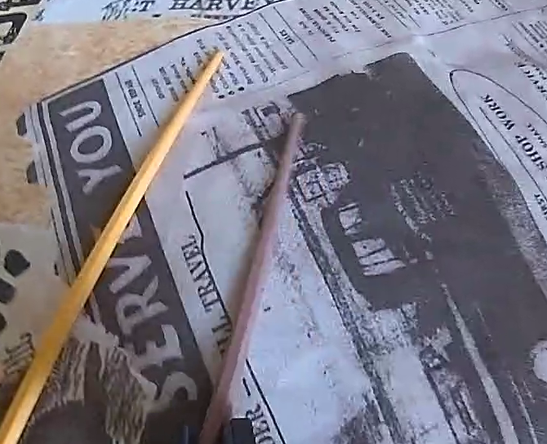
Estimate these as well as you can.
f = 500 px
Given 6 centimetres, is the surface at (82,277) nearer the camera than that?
No.

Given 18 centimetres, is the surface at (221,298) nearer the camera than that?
Yes.

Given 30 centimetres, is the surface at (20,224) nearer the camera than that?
Yes.

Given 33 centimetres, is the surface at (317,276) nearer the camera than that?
Yes.

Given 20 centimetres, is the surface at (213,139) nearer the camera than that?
Yes.

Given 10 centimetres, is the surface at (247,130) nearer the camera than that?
No.

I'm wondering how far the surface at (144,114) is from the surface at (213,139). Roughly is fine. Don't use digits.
Three centimetres.

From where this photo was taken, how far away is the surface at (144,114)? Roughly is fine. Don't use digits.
Eighteen centimetres.

